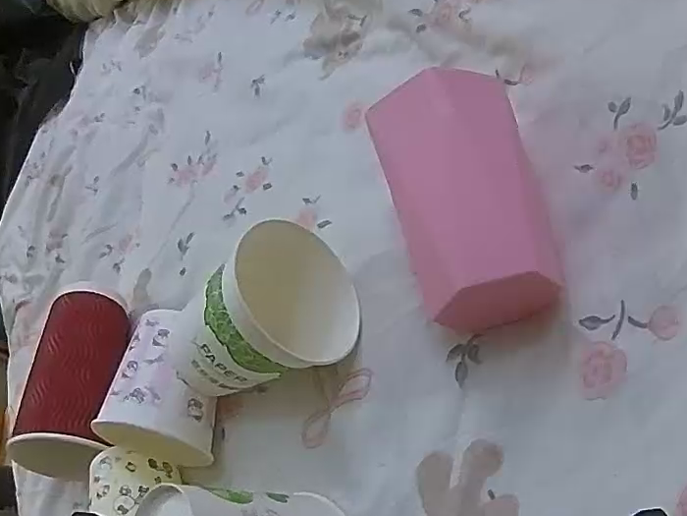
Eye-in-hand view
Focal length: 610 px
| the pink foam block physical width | 5.5 cm |
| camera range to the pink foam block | 21.8 cm |
